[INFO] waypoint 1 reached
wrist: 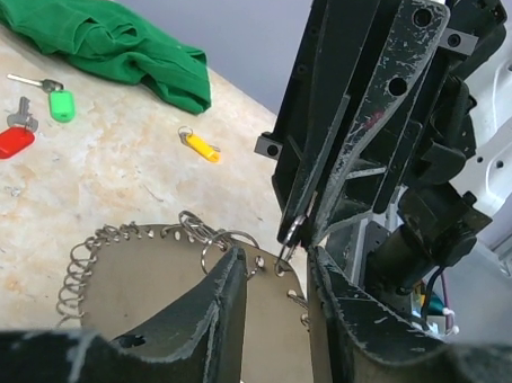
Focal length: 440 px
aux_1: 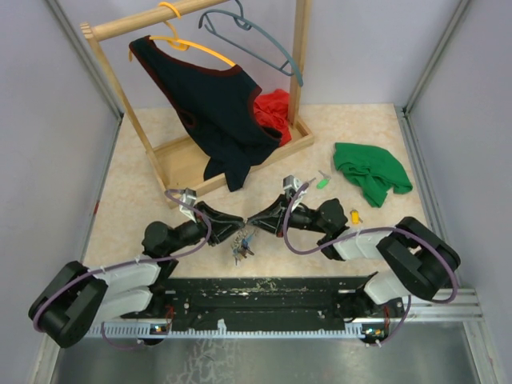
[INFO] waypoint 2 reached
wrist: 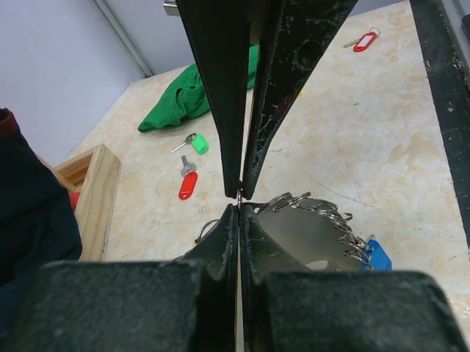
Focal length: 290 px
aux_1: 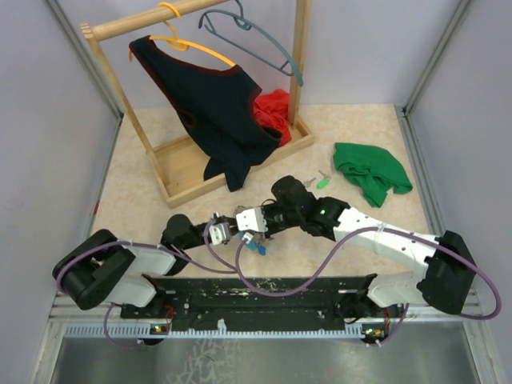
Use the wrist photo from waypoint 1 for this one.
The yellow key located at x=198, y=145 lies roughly 40 centimetres from the fingertips.
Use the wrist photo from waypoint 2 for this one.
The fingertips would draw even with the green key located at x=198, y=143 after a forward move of 25 centimetres.
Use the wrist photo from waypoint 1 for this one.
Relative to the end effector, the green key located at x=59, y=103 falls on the left.
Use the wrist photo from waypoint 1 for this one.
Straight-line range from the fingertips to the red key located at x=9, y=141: 33 centimetres.
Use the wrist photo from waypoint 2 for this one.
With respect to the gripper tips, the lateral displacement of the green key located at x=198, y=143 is 7 centimetres to the left.
